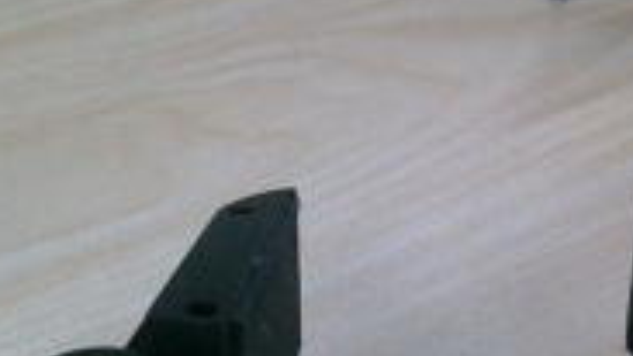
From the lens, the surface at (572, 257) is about 14.9 centimetres away.
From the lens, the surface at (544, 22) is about 18.9 centimetres away.
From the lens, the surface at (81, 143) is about 17.1 centimetres away.
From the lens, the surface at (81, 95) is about 17.9 centimetres away.
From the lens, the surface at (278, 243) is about 9.7 centimetres away.
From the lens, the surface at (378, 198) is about 16.0 centimetres away.
